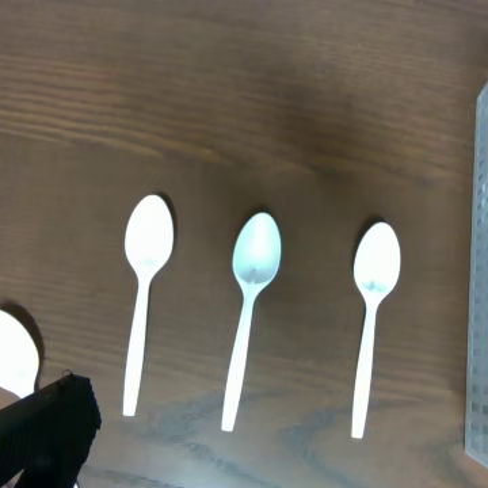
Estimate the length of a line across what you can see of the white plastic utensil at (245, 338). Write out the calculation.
Real span ≈ 16.5 cm
Endpoints: (232, 428), (263, 214)
Span in pixels = √((263 - 232)² + (428 - 214)²) = 216 px
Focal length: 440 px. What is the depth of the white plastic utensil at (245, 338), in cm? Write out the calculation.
Depth = focal length · real span / span in pixels = 440 · 16.5 / 216 = 33.6 cm
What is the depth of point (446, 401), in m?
0.345
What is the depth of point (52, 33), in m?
0.399
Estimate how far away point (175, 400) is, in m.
0.331
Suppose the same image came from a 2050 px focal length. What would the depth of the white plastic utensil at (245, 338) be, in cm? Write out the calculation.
Depth = focal length · real span / span in pixels = 2050 · 16.5 / 216 = 156.6 cm
